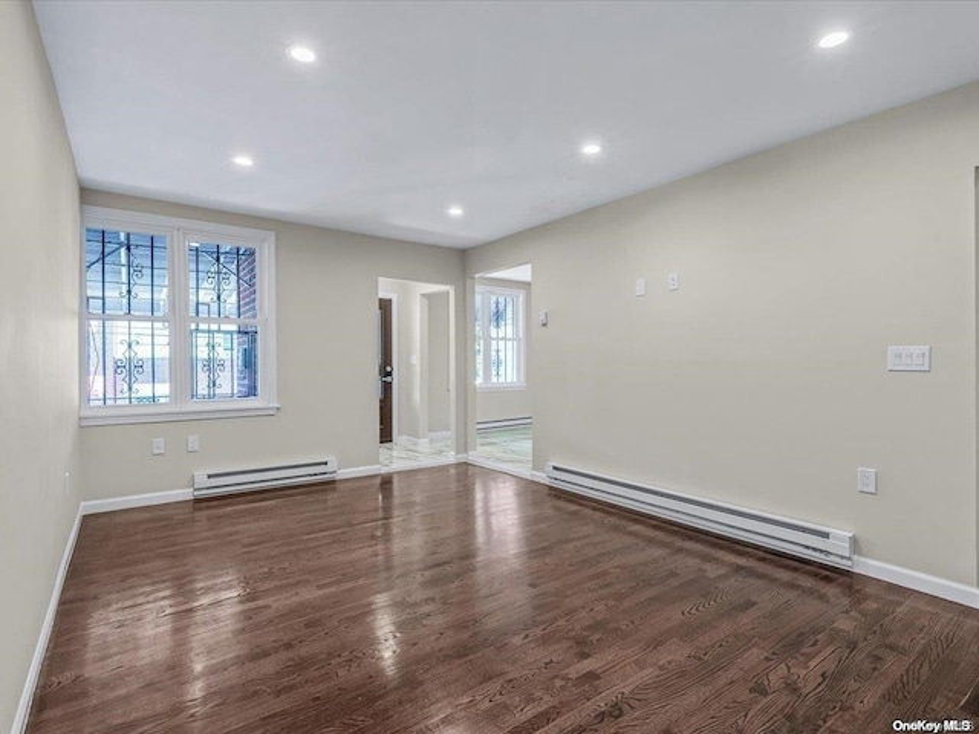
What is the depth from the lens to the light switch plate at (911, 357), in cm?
275.8
